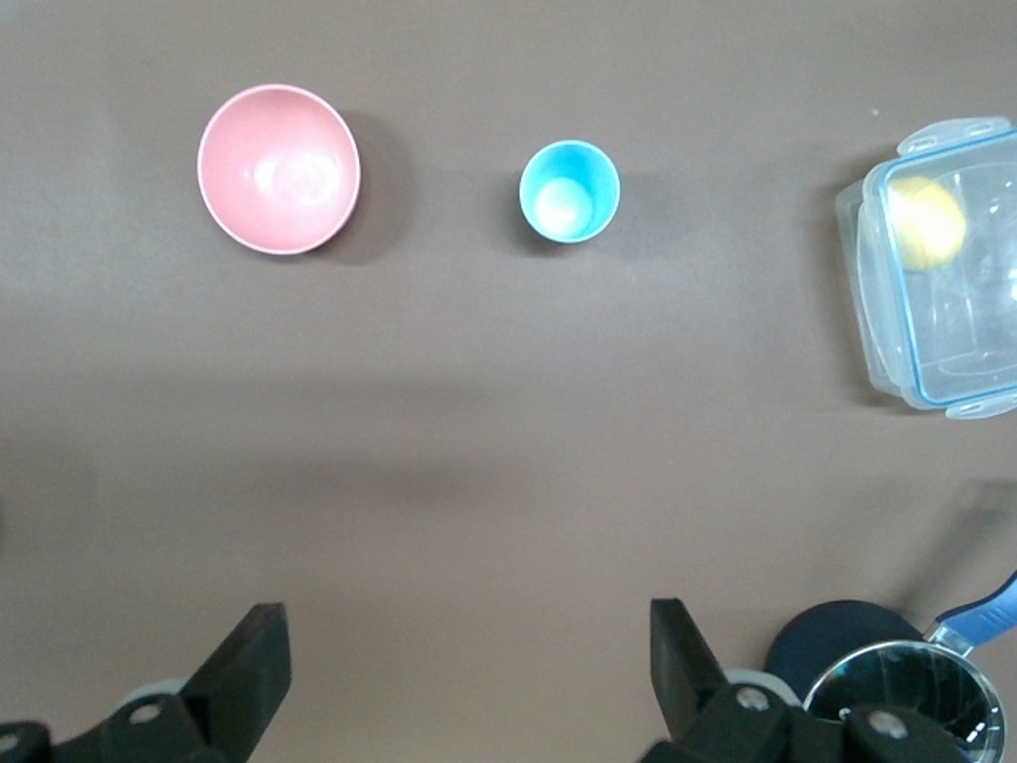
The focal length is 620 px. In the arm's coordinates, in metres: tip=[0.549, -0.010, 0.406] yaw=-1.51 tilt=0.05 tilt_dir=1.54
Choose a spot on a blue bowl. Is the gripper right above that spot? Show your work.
Blue bowl: pixel (569, 186)
Spot straight below the gripper: (517, 399)
Gap right in the picture ≈ 0.049 m
Gap up in the picture ≈ 0.189 m
Picture right, in the arm's axes = (cos(yaw), sin(yaw)) = (cos(-1.51), sin(-1.51)) = (0.061, -0.998)
Picture up, in the arm's axes = (-sin(yaw), cos(yaw)) = (0.998, 0.061)
Move = gap right × picture right + gap up × picture up = 0.049 × (0.061, -0.998) + 0.189 × (0.998, 0.061) = (0.192, -0.037) m
Goal = tip + move = (0.549, -0.010) + (0.192, -0.037) = (0.741, -0.047) m
Distance to move = √(0.192² + (-0.037)²) = 0.196 m
Lined up (within 0.02 m)? 0.196 ≥ 0.02, so no
